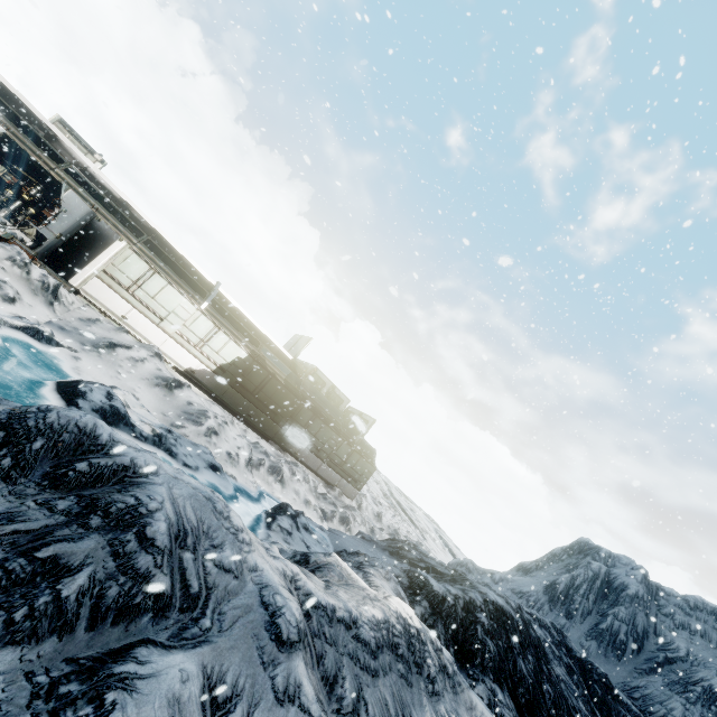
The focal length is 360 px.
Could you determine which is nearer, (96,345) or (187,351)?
(96,345)

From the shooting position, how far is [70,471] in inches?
112

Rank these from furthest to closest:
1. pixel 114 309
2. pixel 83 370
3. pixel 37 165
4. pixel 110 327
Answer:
pixel 37 165 > pixel 114 309 > pixel 110 327 > pixel 83 370

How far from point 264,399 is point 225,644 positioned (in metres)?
16.9

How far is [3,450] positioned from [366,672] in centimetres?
387

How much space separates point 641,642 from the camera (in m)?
23.0

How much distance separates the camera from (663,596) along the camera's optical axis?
85.8 feet

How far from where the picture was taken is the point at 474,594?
1138 centimetres

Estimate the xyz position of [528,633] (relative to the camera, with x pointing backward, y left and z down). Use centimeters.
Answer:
(-1254, -594, 962)

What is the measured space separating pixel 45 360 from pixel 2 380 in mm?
2355

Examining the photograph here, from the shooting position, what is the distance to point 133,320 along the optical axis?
15.5 m

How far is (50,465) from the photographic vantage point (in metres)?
2.80

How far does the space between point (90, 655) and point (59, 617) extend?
0.96ft

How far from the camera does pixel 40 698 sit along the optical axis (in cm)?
175

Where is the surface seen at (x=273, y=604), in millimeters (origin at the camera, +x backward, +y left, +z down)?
(-3045, 718, 2089)

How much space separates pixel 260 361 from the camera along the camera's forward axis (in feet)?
61.7

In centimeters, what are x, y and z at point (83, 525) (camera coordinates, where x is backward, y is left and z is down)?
(-257, 197, 120)

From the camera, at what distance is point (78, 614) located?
7.03 ft

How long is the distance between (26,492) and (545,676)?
1549 cm

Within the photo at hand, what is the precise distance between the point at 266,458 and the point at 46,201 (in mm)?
19303

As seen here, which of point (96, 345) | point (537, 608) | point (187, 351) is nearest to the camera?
point (96, 345)

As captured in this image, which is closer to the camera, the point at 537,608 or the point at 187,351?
the point at 187,351

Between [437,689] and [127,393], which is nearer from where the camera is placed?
[437,689]
